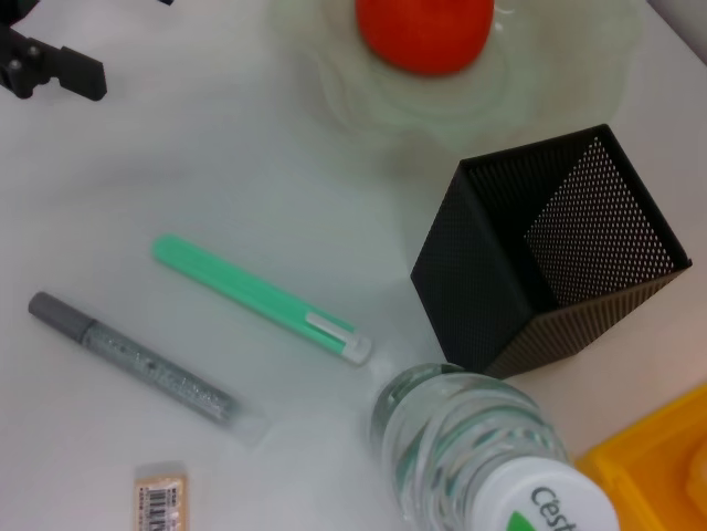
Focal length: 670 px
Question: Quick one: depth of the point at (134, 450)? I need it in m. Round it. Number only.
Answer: 0.31

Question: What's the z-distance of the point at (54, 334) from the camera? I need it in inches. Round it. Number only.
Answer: 13

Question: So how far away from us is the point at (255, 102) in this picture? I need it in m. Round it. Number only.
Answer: 0.41

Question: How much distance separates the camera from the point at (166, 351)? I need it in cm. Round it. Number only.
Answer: 34

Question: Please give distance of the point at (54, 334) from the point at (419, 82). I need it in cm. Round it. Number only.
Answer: 26

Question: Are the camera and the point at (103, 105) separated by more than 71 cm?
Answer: Nope.

